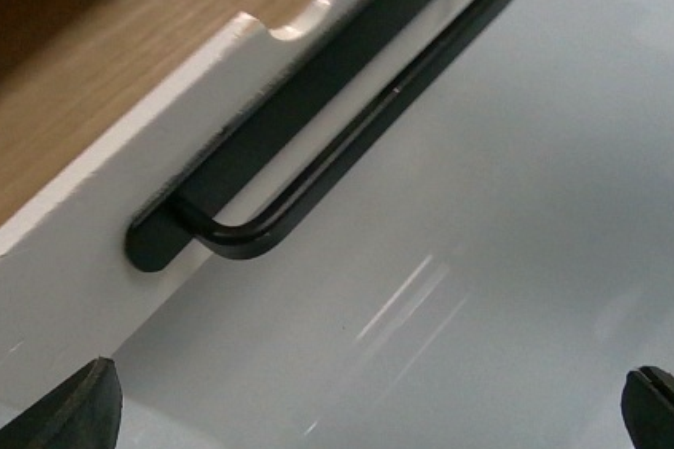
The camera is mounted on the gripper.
Prompt: Align with the handle: left or right?
Response: Left

Prompt: How far in front of the tool tip does the handle sit along the gripper's pointing direction, ignoring sideways offset?
Response: About 105 millimetres

